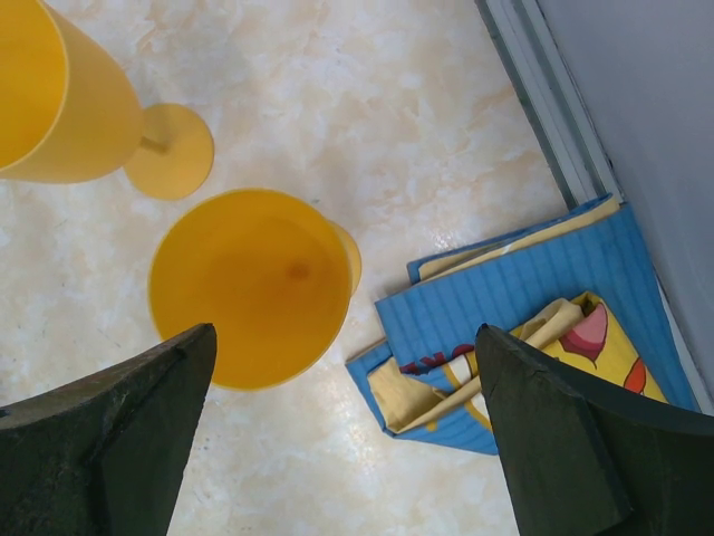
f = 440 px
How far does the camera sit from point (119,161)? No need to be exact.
0.24 m
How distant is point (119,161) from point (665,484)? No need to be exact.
0.26 m
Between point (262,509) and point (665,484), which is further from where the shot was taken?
Point (262,509)
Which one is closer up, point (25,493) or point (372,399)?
Point (25,493)
